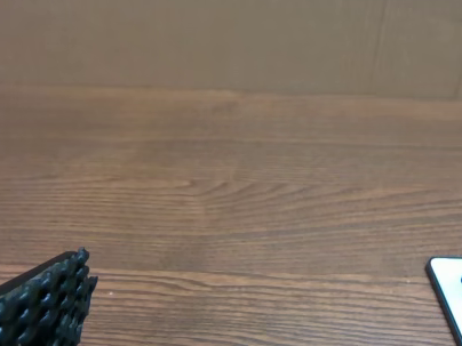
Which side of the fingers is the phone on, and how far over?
Right 5.8 inches
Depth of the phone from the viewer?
Around 11.9 inches
